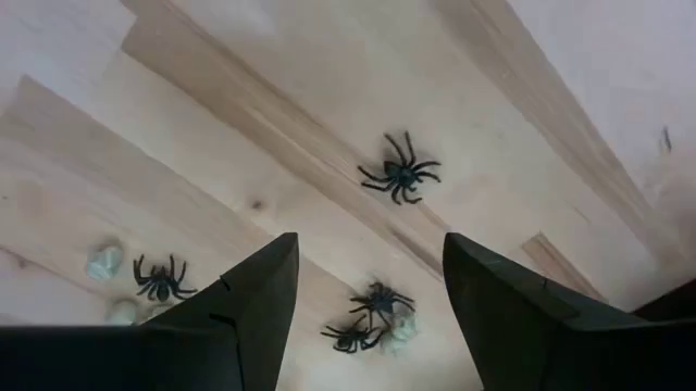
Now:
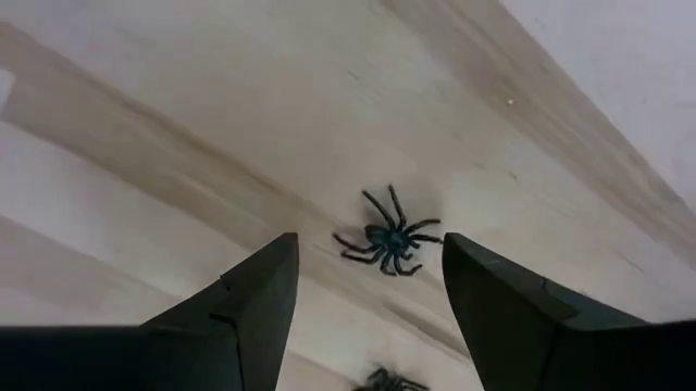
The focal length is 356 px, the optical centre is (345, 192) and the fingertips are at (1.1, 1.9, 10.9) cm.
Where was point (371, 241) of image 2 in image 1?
[387, 173]
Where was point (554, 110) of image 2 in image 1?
[533, 84]
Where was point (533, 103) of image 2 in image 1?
[519, 77]
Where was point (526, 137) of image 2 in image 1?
[511, 103]
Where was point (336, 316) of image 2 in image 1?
[349, 234]
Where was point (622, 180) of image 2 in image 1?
[580, 146]
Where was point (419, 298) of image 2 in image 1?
[415, 225]
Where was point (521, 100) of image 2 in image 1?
[510, 73]
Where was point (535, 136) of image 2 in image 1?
[517, 103]
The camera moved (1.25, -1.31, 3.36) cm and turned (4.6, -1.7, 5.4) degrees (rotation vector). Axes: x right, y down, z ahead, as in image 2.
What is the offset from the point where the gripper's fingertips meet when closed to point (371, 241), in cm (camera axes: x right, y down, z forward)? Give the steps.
In image 1: (387, 173)
Lens distortion: small
Corrected for the turn = (387, 173) rotated by (-4.6, 1.7, -5.4) degrees = (397, 197)
Shift in y = 197 - 241 = -44 px
Pixels from centre = 197 - 192 = 5 px
Depth = (focal length * move down - pixels from centre * move ahead) / shift = (356 * (-1.31) - 5 * 3.36) / (-44) = (-466.36 - 16.8) / (-44) = -483.16 / (-44) = 11.0 cm
Right of the camera = (x - centre x) * depth / focal length = (371 - 345) * 11.0 / 356 = 0.8 cm
Down from the camera = (y - centre y) * depth / focal length = (241 - 192) * 11.0 / 356 = 1.5 cm
Offset = (right, down, depth) - fingertips = (0.8, 1.5, 11.0) - (1.1, 1.9, 10.9) = (-0.3, -0.4, 0.1) cm
Between the fingers? yes
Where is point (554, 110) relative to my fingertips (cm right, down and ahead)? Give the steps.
In image 1: (533, 84)
Lens distortion: small
Corrected for the turn = (533, 84) rotated by (-4.6, 1.7, -5.4) degrees = (533, 96)
Shift in x = 533 - 554 = -21 px
Pixels from centre = 533 - 345 = 188 px
Depth = (focal length * move right - pixels from centre * move ahead) / shift = (356 * 1.25 - 188 * 3.36) / (-21) = (445 - 631.68) / (-21) = -186.68 / (-21) = 8.9 cm
Right of the camera = (x - centre x) * depth / focal length = (554 - 345) * 8.9 / 356 = 5.2 cm
Down from the camera = (y - centre y) * depth / focal length = (110 - 192) * 8.9 / 356 = -2.1 cm
Offset = (right, down, depth) - fingertips = (5.2, -2.1, 8.9) - (1.1, 1.9, 10.9) = (4.1, -4.0, -2.0) cm
Between the fingers? no
